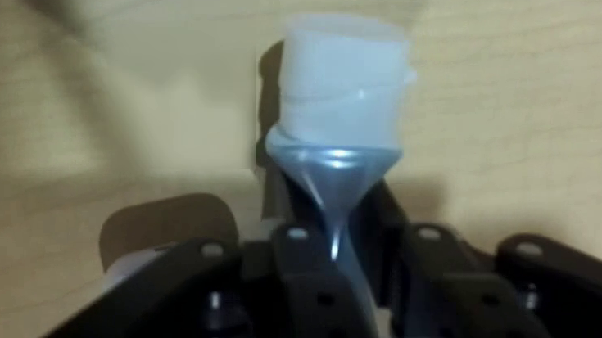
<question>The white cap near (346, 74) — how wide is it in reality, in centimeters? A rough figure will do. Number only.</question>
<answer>3</answer>
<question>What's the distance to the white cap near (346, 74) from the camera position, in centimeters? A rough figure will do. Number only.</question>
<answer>15</answer>
